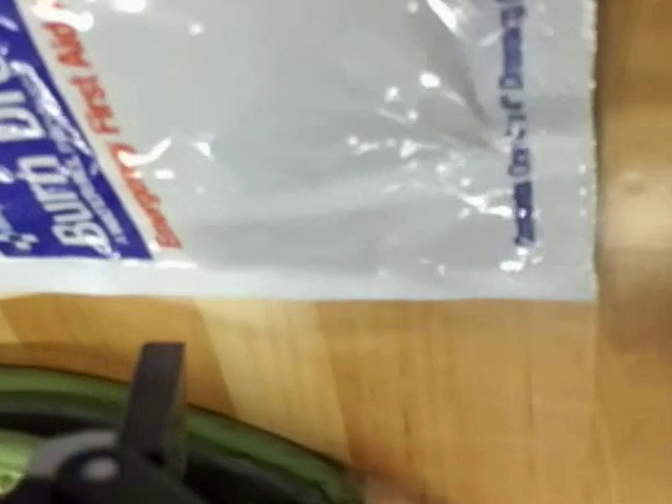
Q: Out of the point at 378,395 and the point at 367,146, which is closer in?
A: The point at 367,146.
Q: How far is the point at 41,77 from me, looking through this camera? A rough figure will do.
A: 15 cm.
Q: In the actual world, the point at 177,242 is how far from the point at 229,351? A rough figure will do.
A: 3 cm.
Q: How far is the point at 367,146 located from the point at 372,247? A rough figure will do.
A: 2 cm.
Q: For the point at 325,1 and the point at 372,247, whose distance to the camera is larger?
A: The point at 372,247.
Q: Give the depth of the point at 229,351 relative to the camera. A rough figure will do.
A: 20 cm.
Q: Quick sanity check: the point at 177,242 more than 34 cm out from the camera? (yes/no)
A: No.
